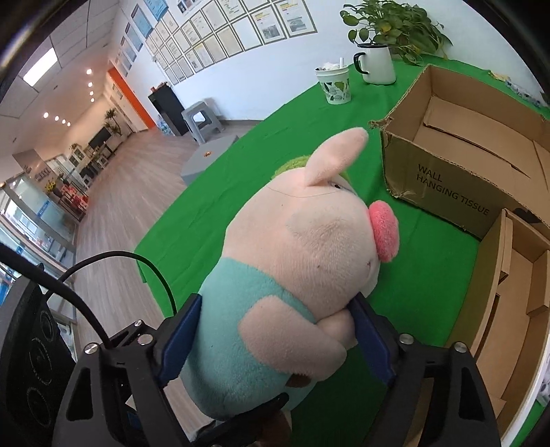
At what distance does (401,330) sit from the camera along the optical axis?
0.570 ft

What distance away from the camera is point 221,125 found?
2.64m

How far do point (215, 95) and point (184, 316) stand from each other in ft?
9.86

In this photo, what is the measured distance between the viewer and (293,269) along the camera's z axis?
0.283 feet

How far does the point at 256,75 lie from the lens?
159.6 centimetres

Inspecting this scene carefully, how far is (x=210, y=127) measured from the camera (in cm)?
258.1

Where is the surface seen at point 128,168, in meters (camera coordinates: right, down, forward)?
(-3.173, -1.511, 3.554)

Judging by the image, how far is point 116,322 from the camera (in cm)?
138.4

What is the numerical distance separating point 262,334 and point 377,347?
0.05 m

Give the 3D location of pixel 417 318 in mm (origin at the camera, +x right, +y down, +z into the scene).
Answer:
(148, 84, 173)

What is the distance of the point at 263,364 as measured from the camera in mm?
79

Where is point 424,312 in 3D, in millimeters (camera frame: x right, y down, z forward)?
(157, 78, 173)

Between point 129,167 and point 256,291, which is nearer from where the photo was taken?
point 256,291

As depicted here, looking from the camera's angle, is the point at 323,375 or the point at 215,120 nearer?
the point at 323,375

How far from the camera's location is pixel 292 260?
87 millimetres

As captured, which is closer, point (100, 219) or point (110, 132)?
point (100, 219)

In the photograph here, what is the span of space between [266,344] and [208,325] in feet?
0.10

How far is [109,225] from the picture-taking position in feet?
8.05

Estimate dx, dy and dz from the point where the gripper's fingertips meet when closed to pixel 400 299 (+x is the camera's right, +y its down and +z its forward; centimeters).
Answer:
(13.3, 2.9, 6.1)

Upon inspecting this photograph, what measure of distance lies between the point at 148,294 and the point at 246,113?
87.61 inches

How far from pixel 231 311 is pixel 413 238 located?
231 mm

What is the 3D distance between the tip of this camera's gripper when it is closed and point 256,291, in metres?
0.05

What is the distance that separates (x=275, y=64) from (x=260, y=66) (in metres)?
0.19

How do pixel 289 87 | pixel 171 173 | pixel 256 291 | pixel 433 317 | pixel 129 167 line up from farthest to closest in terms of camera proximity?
pixel 129 167 → pixel 171 173 → pixel 289 87 → pixel 433 317 → pixel 256 291

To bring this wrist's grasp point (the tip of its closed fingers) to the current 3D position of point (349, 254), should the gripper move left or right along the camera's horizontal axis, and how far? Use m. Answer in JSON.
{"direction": "right", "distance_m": 0.031}

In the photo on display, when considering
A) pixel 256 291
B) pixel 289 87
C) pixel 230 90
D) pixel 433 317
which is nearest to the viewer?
pixel 256 291

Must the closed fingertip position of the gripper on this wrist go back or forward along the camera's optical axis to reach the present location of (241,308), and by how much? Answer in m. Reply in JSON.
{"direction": "back", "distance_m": 0.045}
